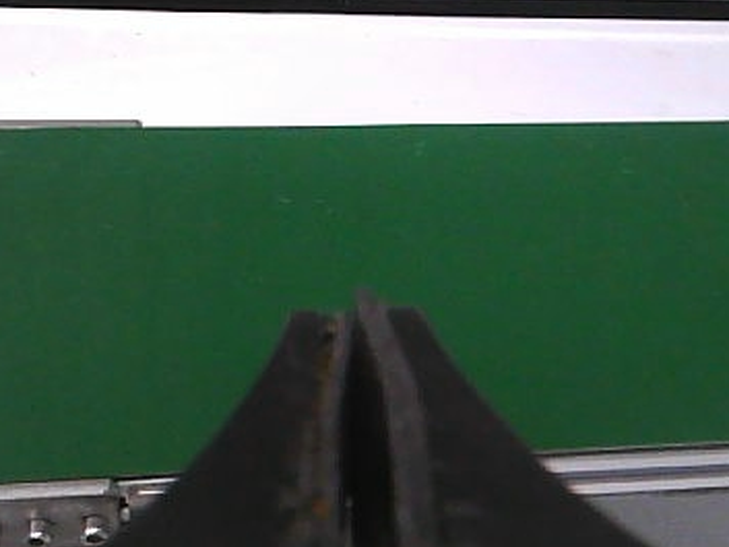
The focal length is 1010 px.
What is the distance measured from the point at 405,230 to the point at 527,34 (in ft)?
0.858

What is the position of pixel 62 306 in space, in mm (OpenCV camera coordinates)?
(-96, 10, 327)

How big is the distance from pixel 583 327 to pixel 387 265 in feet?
0.224

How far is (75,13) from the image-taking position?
0.555 meters

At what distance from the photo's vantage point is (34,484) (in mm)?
283

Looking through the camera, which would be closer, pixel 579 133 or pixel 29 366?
pixel 29 366

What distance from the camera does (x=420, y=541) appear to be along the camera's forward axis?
73mm

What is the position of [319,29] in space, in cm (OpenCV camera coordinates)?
(-2.6, -13.8, 56.4)

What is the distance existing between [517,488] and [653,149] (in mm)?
349

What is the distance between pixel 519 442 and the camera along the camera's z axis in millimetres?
88

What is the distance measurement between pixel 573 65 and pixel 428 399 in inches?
19.52

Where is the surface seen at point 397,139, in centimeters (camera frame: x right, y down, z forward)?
(1.3, -5.3, 39.8)

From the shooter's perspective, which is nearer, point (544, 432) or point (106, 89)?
point (544, 432)

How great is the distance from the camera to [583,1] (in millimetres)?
596

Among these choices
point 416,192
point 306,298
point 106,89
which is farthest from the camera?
point 106,89

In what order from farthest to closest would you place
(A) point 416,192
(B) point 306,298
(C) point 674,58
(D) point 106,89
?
(C) point 674,58, (D) point 106,89, (A) point 416,192, (B) point 306,298

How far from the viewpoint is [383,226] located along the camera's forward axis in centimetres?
36.4

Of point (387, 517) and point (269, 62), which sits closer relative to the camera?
point (387, 517)

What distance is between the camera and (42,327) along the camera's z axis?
32.1 cm

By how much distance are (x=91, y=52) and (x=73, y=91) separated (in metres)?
0.035

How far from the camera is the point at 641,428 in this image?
316mm

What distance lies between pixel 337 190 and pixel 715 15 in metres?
0.349

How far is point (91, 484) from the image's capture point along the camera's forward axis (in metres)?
0.285
